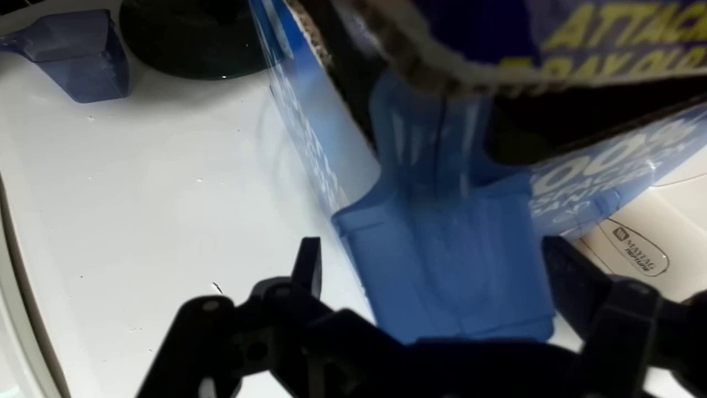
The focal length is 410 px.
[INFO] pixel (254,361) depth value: 115 mm
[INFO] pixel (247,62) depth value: 452 mm
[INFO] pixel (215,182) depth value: 396 mm
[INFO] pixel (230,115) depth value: 431 mm
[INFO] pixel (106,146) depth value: 411 mm
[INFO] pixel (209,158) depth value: 408 mm
